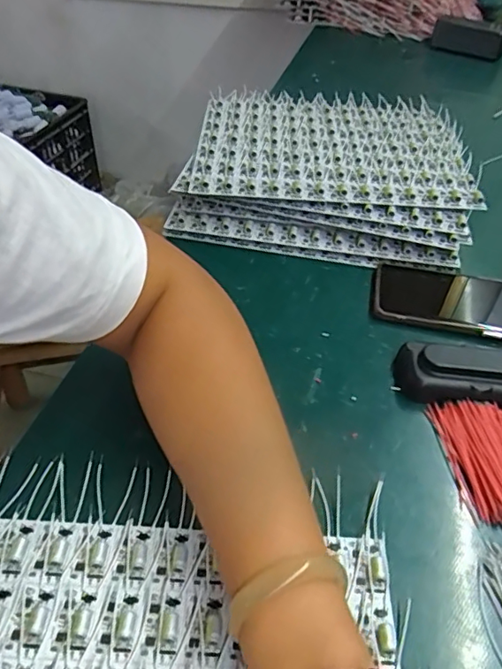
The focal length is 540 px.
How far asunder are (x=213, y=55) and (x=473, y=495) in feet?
4.212

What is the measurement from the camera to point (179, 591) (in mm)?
305

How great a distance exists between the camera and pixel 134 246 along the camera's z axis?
0.304 meters

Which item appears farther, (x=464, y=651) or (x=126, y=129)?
(x=126, y=129)

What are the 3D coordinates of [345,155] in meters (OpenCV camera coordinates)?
(0.104, -0.197, 0.584)

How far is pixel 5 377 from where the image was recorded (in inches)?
46.81

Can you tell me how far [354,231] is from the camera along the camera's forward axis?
1.723 feet

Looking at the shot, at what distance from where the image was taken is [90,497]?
336mm

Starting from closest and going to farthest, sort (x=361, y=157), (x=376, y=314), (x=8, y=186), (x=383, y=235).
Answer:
(x=8, y=186) < (x=376, y=314) < (x=383, y=235) < (x=361, y=157)

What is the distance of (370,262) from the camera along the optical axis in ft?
1.723

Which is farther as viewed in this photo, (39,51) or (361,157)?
(39,51)

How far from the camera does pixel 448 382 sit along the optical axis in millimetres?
401

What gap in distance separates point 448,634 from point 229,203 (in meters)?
0.402

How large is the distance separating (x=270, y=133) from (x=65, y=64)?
1.246m

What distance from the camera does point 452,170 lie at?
0.564m

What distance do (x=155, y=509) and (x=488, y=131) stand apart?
87.8 centimetres

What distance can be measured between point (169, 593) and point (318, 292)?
28.3 centimetres

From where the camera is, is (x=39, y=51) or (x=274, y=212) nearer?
(x=274, y=212)

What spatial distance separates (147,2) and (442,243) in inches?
48.79

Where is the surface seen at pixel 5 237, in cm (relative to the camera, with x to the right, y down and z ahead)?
(-11.2, -4.5, 24.8)

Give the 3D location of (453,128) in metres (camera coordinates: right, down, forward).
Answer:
(0.247, -0.251, 0.642)

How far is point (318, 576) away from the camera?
0.831 ft

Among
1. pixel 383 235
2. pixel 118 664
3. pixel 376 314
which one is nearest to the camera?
pixel 118 664
